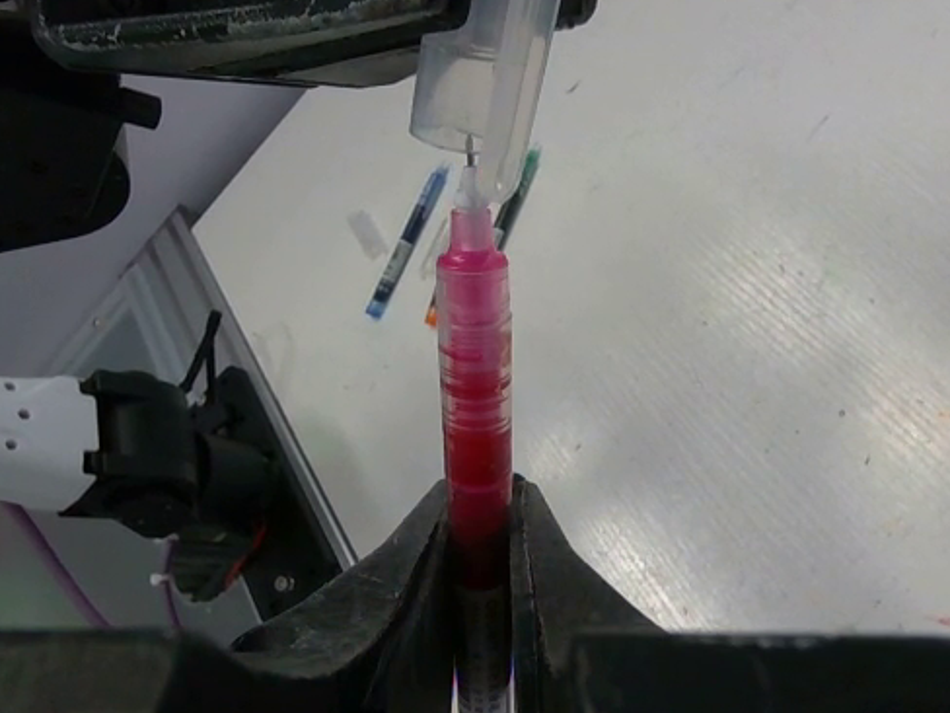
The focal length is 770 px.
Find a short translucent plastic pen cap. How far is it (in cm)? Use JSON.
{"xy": [483, 71], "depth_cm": 8.1}
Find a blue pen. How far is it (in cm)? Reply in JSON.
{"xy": [431, 193], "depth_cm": 54.5}
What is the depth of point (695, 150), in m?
0.449
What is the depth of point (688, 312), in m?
0.428
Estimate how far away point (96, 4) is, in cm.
11.1
